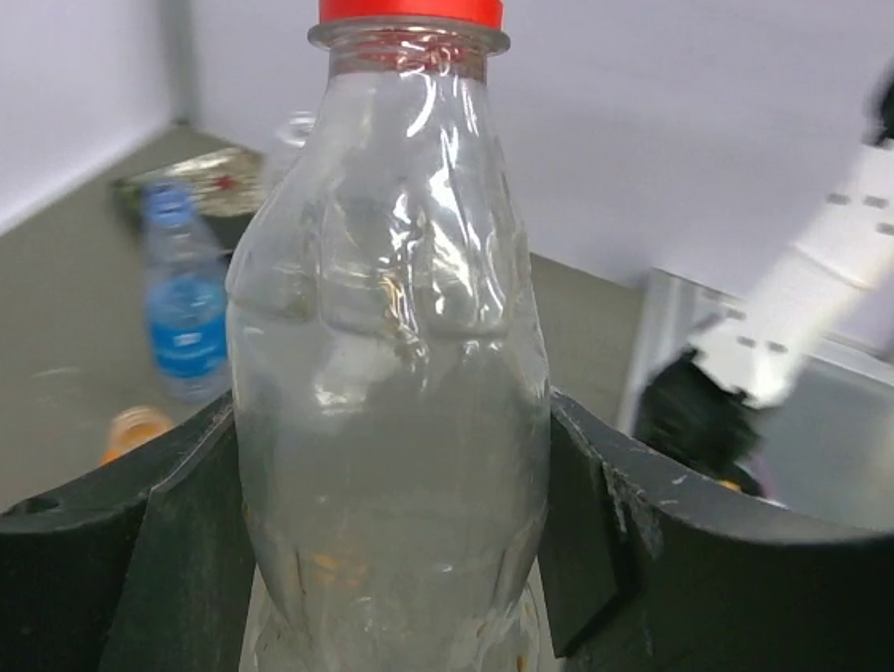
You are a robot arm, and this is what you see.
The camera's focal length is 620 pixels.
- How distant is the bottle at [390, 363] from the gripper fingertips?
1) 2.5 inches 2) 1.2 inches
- 1)
